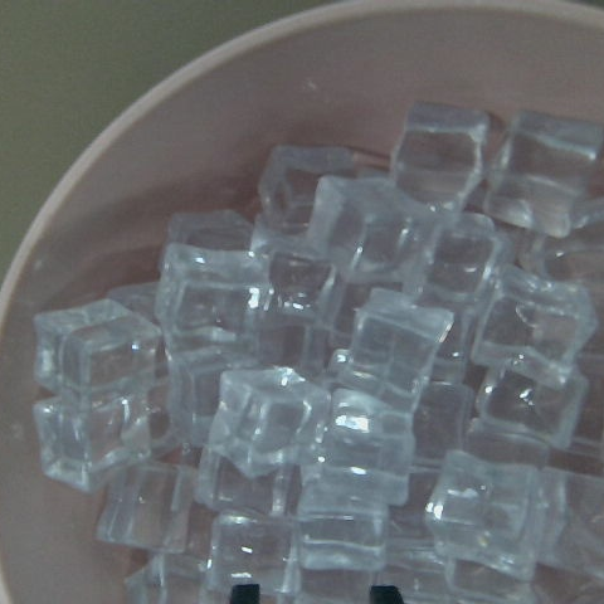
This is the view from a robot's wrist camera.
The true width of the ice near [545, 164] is 2.4 centimetres.
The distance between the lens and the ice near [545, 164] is 14.6 centimetres.
